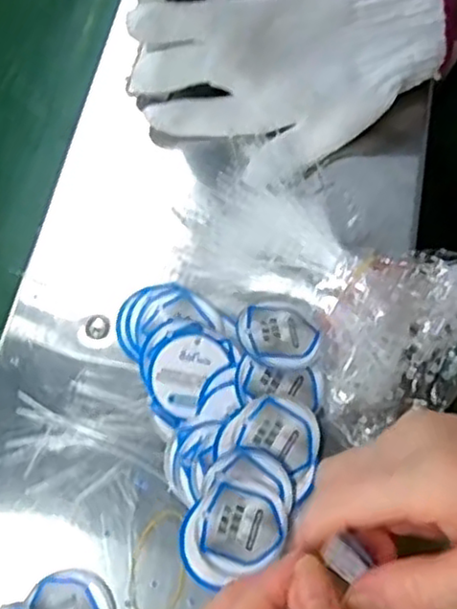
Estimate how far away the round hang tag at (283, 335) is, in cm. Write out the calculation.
Endpoints: (237, 335), (320, 335)
Real size: about 4.8 cm
Size in pixels = 320 - 237 = 83 px
Focal length: about 690 px
Distance from the camera = focal length * real size / size in pixels = 690 * 4.8 / 83 = 39.9 cm
